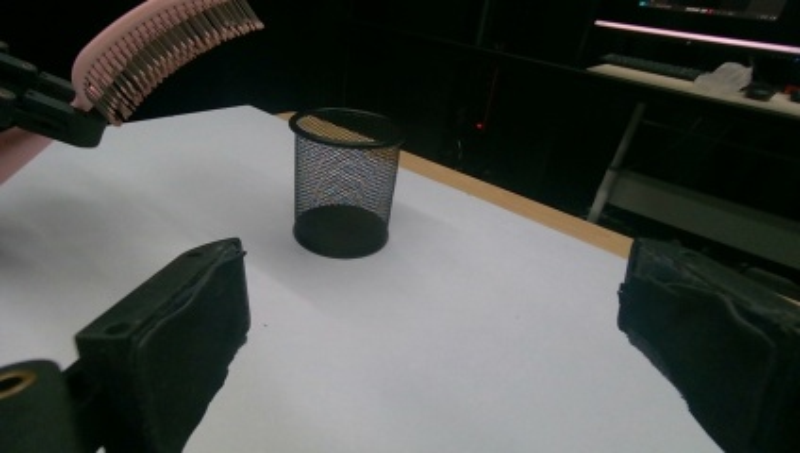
Relative to the cup at pixel x=344, y=185, how far left/right, up/down and forward/back is the brush at pixel x=161, y=48, using the camera's directions? Give it in cm.
Left 10.4 centimetres, up 7.8 centimetres, back 5.5 centimetres.
Assess: is the cup too wide for a finger spread of 3.7 centimetres? True or false?
True.
